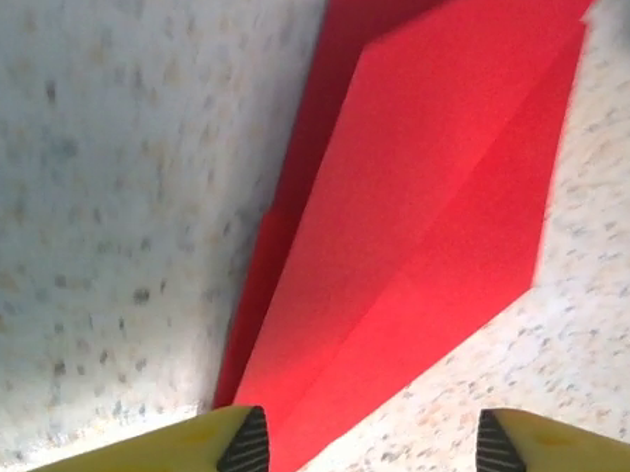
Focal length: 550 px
Question: What's the distance from my viewpoint to pixel [186, 370]? No need to be exact.
Answer: About 14 centimetres.

Question: Less than 20 centimetres from the camera: is that where pixel [353, 471] is? Answer yes or no.
Answer: yes

Question: Has pixel [422, 156] got more than 8 centimetres of space between it and the camera? Answer yes or no.
Answer: yes

Question: Distance of pixel [378, 358] from the lens? No need to be exact.
Answer: Roughly 16 centimetres.

